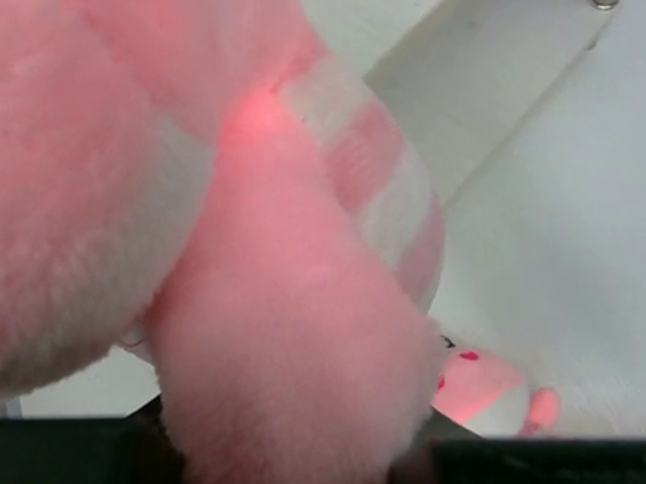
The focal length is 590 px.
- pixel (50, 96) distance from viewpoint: 6.2 cm.
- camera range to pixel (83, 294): 6.3 cm.
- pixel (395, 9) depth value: 29.5 cm.
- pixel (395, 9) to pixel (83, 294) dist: 26.8 cm.
